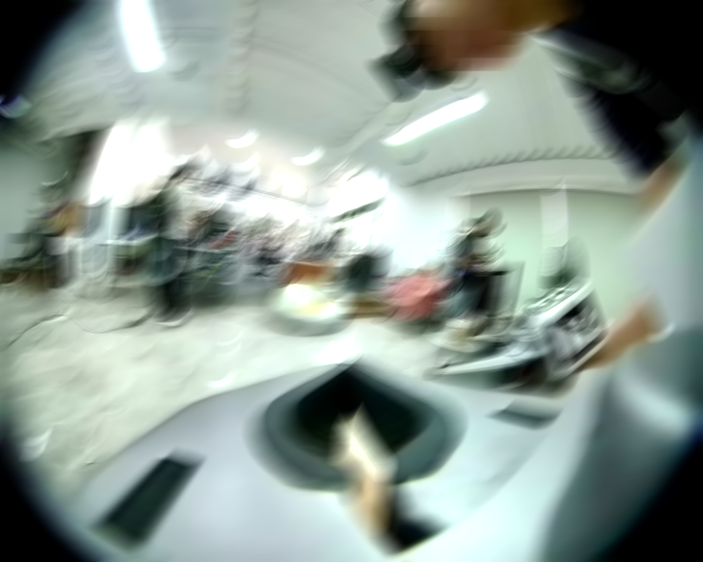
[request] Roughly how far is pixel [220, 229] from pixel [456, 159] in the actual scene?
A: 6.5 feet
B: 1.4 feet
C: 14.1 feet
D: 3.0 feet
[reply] C
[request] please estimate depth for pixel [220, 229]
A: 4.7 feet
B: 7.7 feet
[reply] B
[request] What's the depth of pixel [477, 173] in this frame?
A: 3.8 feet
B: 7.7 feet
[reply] B
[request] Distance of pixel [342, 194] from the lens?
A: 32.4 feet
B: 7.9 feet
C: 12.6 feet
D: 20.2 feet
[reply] D
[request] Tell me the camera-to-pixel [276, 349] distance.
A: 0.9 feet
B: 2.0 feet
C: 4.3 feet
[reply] C
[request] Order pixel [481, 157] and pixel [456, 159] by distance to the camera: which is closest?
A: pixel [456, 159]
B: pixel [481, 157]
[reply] B
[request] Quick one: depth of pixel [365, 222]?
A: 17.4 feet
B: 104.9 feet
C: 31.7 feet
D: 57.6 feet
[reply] A
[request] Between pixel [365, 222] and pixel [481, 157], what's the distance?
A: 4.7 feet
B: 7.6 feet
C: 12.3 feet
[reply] C
